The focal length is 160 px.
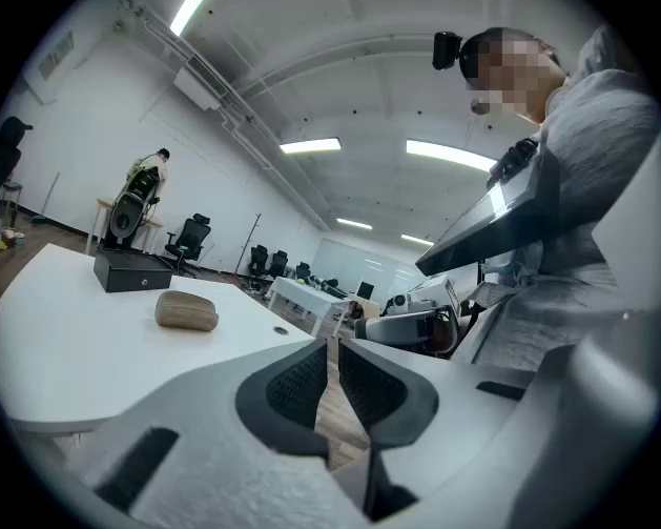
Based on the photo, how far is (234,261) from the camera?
3707 mm

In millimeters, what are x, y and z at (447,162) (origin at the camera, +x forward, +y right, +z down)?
(2239, 2174, -1890)

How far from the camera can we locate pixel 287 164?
11.872 ft

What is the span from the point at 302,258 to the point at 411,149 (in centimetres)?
482.6

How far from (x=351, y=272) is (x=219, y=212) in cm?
431.0

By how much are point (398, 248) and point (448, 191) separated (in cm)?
252.4

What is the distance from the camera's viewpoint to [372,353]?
0.08 metres

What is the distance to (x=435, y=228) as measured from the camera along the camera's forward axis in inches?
183.32

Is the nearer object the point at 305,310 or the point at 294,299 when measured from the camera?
the point at 294,299

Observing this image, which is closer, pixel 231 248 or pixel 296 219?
pixel 231 248

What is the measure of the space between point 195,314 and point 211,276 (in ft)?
11.90

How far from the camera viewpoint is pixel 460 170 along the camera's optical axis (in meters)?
2.25

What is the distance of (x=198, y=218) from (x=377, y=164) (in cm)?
383.2

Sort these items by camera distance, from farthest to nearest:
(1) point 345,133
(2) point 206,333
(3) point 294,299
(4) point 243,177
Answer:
(4) point 243,177
(1) point 345,133
(3) point 294,299
(2) point 206,333

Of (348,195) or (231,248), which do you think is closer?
(231,248)

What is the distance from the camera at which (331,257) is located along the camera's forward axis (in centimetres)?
589.2

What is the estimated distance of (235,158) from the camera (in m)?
2.84

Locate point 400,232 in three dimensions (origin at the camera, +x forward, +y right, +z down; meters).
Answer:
(5.302, 2.503, -1.117)

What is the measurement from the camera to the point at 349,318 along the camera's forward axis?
13.750 feet

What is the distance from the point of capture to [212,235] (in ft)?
10.00

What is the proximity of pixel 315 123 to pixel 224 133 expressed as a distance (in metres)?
1.97

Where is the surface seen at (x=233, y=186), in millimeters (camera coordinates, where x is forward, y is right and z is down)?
(3075, -2212, -1772)

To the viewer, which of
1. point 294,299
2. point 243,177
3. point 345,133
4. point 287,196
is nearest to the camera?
point 294,299
